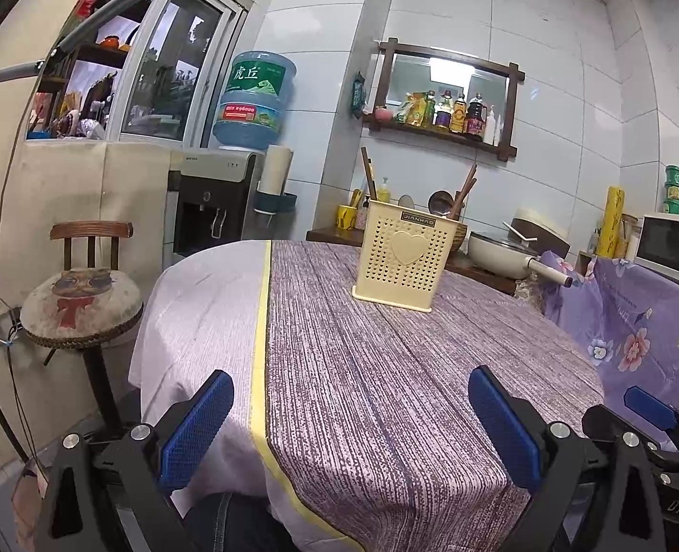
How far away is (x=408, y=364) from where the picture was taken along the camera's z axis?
0.959ft

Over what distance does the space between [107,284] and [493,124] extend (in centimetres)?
157.5

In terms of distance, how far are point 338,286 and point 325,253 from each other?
0.817 ft

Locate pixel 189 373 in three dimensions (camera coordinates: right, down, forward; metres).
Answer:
(-0.124, 0.078, 0.208)

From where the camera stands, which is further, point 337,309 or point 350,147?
point 350,147

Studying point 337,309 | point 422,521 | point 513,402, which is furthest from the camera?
point 337,309

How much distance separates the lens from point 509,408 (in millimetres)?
74

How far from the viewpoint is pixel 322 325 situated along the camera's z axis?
1.140 ft

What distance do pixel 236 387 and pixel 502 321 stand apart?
475 millimetres

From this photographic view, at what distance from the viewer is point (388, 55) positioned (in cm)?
121.1

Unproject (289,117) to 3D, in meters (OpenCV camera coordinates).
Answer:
(-0.210, -0.653, 1.070)

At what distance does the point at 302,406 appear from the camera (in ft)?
0.670

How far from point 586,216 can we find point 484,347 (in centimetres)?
139.4

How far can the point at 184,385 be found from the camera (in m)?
0.199

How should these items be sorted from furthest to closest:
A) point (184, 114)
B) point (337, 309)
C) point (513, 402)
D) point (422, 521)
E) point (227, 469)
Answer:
point (184, 114) → point (337, 309) → point (227, 469) → point (422, 521) → point (513, 402)

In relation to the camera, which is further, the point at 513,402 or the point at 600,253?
the point at 600,253

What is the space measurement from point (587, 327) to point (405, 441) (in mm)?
1073

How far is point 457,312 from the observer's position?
1.580 feet

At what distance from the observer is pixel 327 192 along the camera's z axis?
1180 millimetres

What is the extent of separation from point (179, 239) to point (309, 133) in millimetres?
654

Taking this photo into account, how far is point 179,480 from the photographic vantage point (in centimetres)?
5.8

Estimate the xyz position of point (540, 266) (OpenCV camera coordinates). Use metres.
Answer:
(0.665, -0.036, 0.803)
